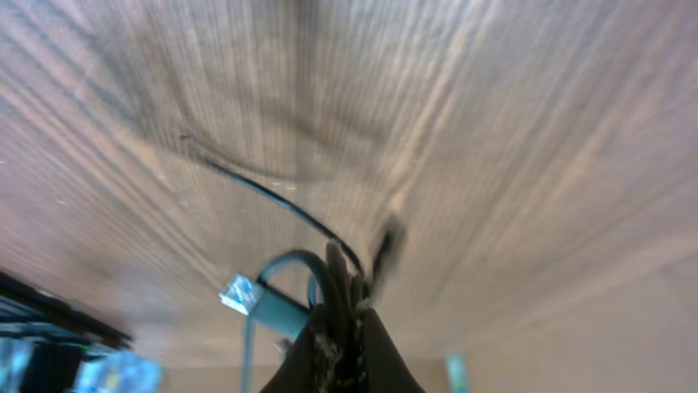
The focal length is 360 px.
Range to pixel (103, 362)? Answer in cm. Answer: approx. 93.0 cm
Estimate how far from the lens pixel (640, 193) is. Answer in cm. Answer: approx. 27.7 cm
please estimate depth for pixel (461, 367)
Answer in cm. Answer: approx. 97.0 cm
